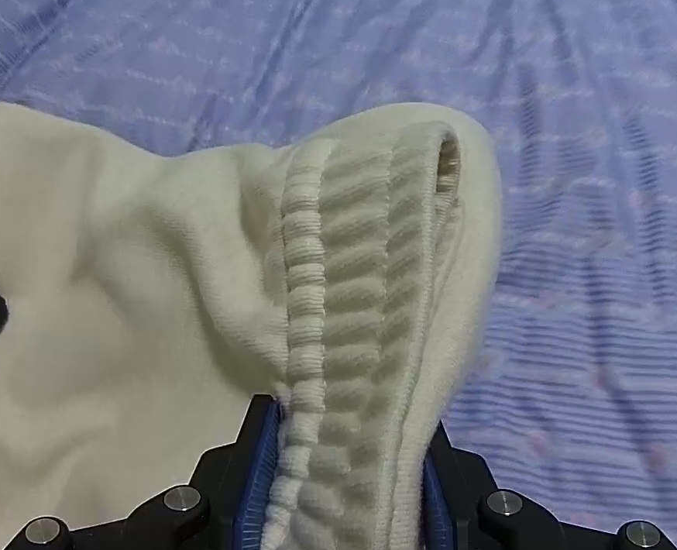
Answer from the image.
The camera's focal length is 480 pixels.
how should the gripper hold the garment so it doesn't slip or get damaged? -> pinch the thick gathered band firmly between both fingers, without yanking on the stitching.
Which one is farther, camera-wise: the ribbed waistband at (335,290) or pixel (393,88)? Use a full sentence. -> Between the ribbed waistband at (335,290) and pixel (393,88), the one lying at greater depth is pixel (393,88).
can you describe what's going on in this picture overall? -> a cream-colored piece of clothing with a gathered, stretchy-looking band is held between two black gripper fingers with blue inner pads. it's above a wrinkled bluish-purple patterned cloth that fills the background.
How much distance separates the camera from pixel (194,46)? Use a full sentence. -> From where the picture was taken, pixel (194,46) is about 520 millimeters away.
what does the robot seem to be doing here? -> gripping or folding a garment
